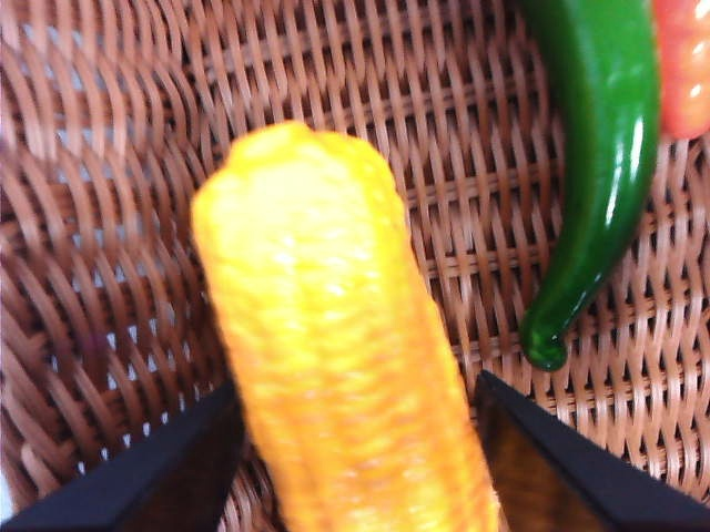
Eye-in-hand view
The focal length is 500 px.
**Question:** what's the real distance the green chili pepper at (x=595, y=177) to the corn at (x=333, y=366)
(Unit: centimetres) Tell me briefly.
**Answer:** Roughly 7.7 cm.

**Question:** is the surface at (x=82, y=488) behind the surface at (x=104, y=72) depth-wise
**Answer:** no

**Question:** Distance of the green chili pepper at (x=595, y=177) from the lens, in centimetres? Answer in a sentence.
**Answer:** The green chili pepper at (x=595, y=177) sits about 12.0 cm away.

**Question:** What's the as-the-crow-flies distance from the surface at (x=269, y=467) to the surface at (x=214, y=432), in centimetres? Answer in a sentence.
**Answer:** The distance is about 1.4 cm.

**Question:** depth of the corn at (x=333, y=366)
(Unit: centimetres) Tell me briefly.
**Answer:** Somewhere near 9.4 cm.

